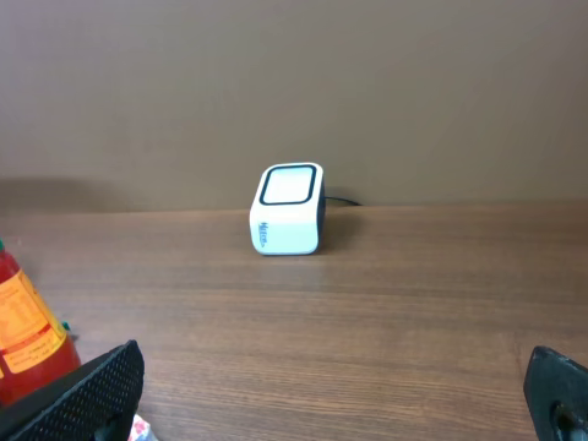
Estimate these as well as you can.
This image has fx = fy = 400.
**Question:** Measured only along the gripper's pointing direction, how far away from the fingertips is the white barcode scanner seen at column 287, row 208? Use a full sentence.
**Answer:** Measured along the approach axis, the fingertips are short of the white barcode scanner seen at column 287, row 208 by 39.7 cm.

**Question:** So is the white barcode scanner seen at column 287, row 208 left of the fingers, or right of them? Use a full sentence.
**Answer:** To center on the white barcode scanner seen at column 287, row 208, the arm must translate left.

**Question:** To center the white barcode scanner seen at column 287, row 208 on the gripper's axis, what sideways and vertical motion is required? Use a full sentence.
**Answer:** To center the white barcode scanner seen at column 287, row 208 on the tool axis, the gripper moves 6.3 cm to the left and 12.9 cm down.

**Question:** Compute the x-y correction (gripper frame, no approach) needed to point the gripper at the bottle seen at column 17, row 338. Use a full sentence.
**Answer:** In the tool frame, pointing the fingers straight at the bottle seen at column 17, row 338 calls for a shift of 24.2 cm to the left and 13.6 cm down.

